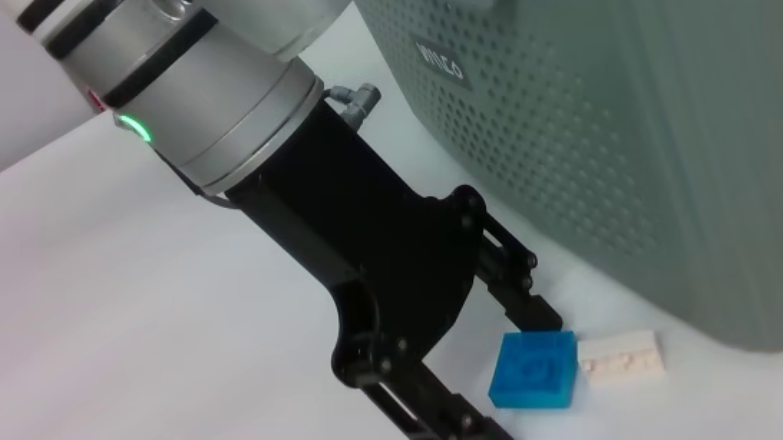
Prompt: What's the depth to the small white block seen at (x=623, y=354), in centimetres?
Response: Around 34.5cm.

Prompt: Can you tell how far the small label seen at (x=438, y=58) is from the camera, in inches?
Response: Around 15.7in.

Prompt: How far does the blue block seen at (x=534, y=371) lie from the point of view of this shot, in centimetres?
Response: Around 35.6cm.

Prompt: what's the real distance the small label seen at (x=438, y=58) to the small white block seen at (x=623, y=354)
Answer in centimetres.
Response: Around 15.1cm.

